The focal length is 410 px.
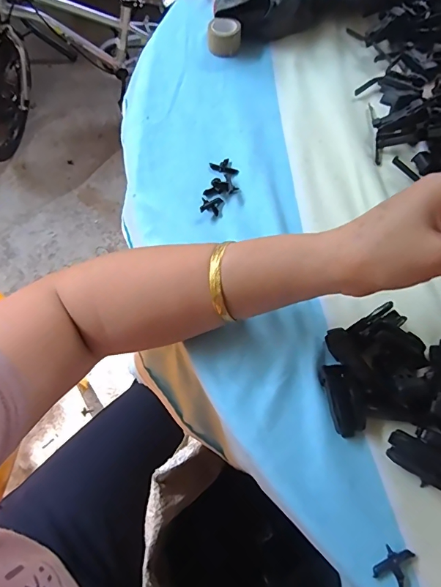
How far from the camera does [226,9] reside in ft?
1.536

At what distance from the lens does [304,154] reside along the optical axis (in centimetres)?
40.1

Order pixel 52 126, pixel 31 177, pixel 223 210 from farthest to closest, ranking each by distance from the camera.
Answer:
1. pixel 52 126
2. pixel 31 177
3. pixel 223 210

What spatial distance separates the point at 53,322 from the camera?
0.283 metres

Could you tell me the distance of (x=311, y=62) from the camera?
0.465 metres

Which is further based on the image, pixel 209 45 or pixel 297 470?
pixel 209 45

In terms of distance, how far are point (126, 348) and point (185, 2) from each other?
1.574ft

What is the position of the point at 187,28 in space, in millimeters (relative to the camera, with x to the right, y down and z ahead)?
(-41, -330, 510)

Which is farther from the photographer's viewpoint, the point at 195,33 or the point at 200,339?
the point at 195,33

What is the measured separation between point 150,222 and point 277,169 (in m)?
0.132

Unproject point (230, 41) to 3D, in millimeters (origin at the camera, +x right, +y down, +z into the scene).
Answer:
(11, -288, 468)

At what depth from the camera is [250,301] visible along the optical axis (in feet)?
0.890

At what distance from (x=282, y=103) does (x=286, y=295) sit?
0.265 m

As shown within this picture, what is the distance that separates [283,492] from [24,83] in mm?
1559

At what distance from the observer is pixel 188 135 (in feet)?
1.376

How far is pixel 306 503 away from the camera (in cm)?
26.8

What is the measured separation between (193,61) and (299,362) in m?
0.370

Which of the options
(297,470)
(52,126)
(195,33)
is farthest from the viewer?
(52,126)

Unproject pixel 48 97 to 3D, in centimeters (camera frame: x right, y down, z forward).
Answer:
(-75.5, -86.1, 179.4)

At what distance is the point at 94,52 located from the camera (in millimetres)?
1408

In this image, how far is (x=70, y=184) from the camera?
1.546 metres

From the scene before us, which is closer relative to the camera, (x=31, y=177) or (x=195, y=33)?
(x=195, y=33)

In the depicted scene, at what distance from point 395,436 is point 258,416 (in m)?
0.092
